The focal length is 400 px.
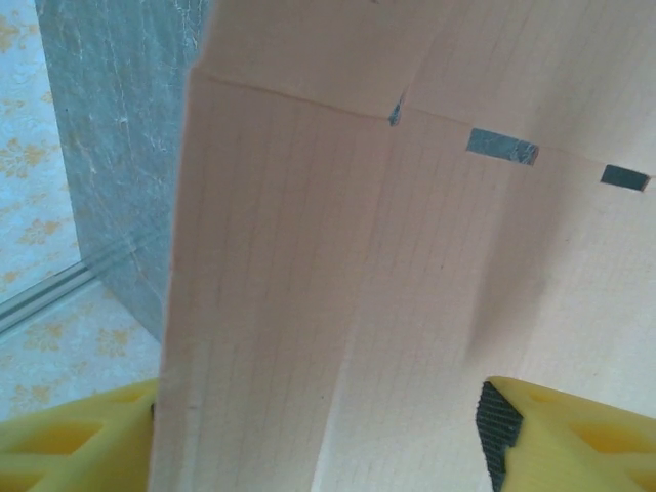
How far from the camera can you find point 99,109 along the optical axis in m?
0.330

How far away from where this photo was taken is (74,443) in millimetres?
71

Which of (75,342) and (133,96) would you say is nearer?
(133,96)

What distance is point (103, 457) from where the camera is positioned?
6.0 centimetres

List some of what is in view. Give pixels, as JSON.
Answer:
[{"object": "card", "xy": [359, 257]}]

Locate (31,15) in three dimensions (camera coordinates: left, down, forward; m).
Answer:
(0.240, -0.181, 0.318)

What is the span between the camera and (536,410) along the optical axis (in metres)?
0.072

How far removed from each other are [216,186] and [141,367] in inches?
26.35

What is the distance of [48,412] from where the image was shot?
0.235 ft

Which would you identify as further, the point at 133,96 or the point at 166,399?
the point at 133,96

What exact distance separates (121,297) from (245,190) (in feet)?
1.994

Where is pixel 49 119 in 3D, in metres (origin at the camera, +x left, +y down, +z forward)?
(0.285, -0.124, 0.400)

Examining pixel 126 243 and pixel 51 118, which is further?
pixel 126 243

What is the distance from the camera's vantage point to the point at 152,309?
52.5 centimetres

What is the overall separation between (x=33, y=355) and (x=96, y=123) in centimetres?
42.6

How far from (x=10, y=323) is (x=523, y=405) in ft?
2.338

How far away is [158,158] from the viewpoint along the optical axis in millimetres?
316

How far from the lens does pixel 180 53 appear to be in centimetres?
23.8
